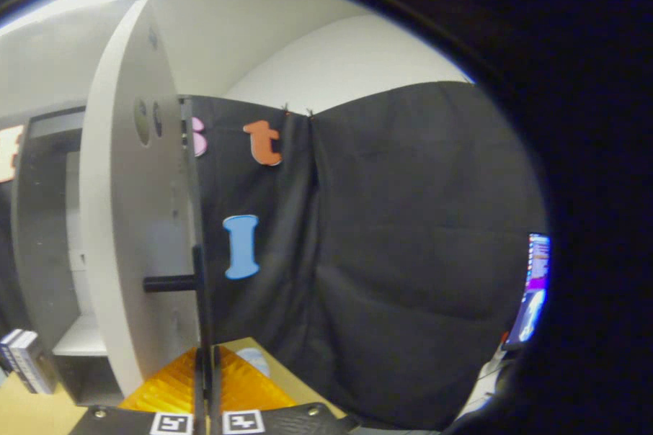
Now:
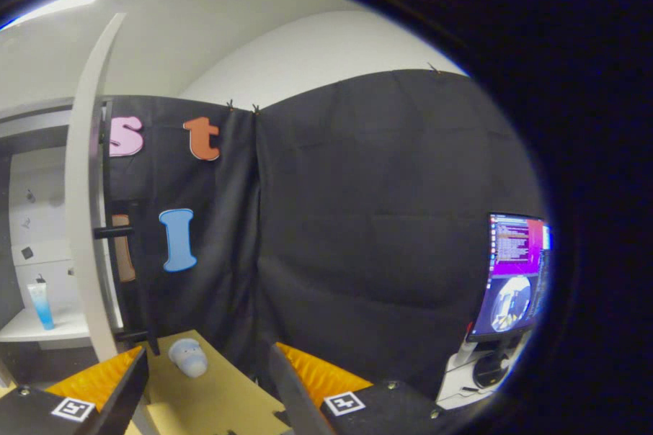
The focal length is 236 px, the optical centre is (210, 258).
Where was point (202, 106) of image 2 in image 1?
[258, 108]
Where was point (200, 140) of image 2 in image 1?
[262, 144]
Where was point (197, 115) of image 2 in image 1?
[256, 118]
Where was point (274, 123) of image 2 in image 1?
[331, 129]
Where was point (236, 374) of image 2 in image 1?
[298, 384]
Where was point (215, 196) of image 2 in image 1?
[277, 203]
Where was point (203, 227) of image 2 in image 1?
[267, 234]
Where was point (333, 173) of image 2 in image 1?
[393, 184]
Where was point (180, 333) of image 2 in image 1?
[237, 340]
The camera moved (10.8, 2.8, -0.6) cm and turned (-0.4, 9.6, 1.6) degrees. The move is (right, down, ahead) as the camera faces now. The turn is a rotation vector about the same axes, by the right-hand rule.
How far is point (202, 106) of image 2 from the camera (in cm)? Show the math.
Match in image 1: (258, 108)
Lens distortion: too large to triangulate
Depth ≈ 101.5 cm
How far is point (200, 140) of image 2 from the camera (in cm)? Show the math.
Match in image 1: (262, 144)
Lens distortion: too large to triangulate
Depth ≈ 103.9 cm
